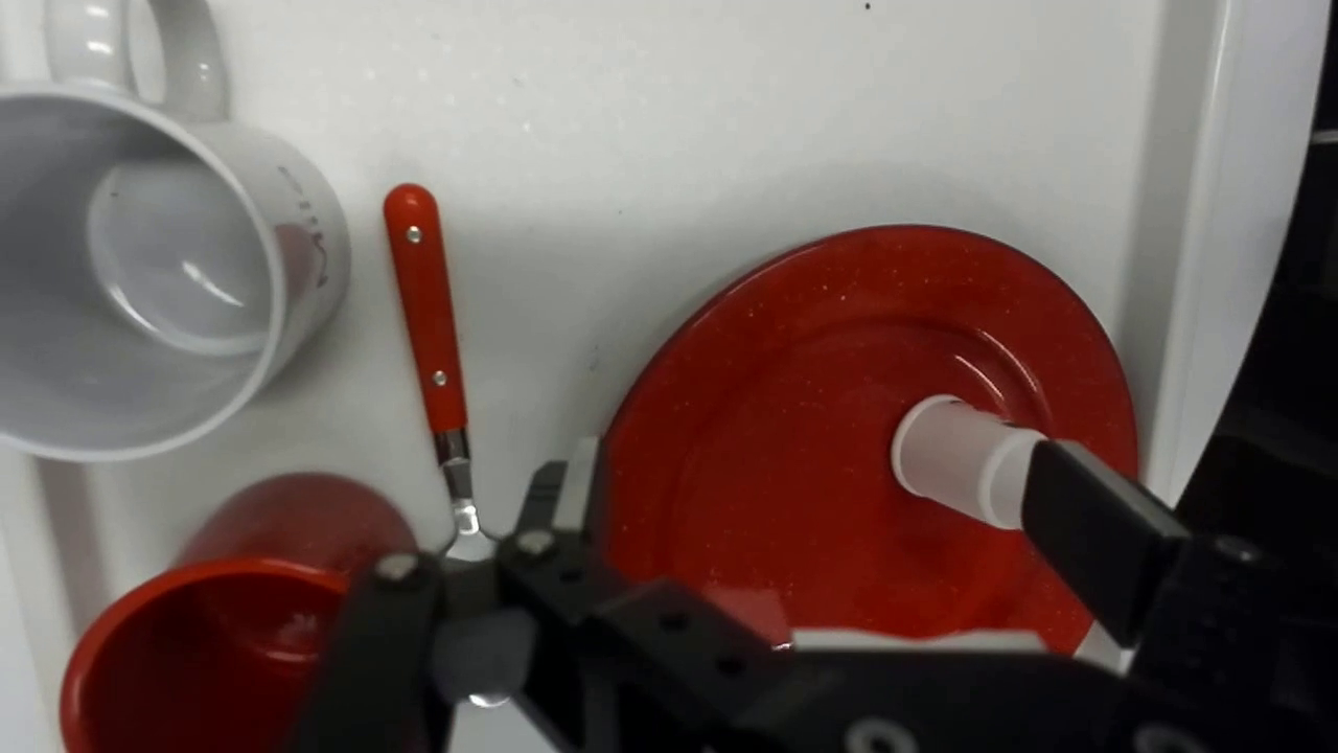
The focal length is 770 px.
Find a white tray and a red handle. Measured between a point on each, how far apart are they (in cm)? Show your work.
White tray: pixel (643, 139), depth ~ 27.9 cm
Red handle: pixel (411, 205), depth ~ 25.9 cm
Difference in the image plane ~ 8.3 cm
Depth difference = 27.9 - 25.9 = 2.0 cm
Distance = sqrt(difference in the image plane**2 + depth difference**2) = sqrt(8.3**2 + 2.0**2) = 8.5 cm
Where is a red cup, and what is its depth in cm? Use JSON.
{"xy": [192, 662], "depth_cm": 25.5}
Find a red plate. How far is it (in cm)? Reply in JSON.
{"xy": [894, 315], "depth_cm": 30.6}
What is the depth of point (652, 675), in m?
0.086
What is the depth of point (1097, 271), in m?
0.341
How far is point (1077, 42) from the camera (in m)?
0.313
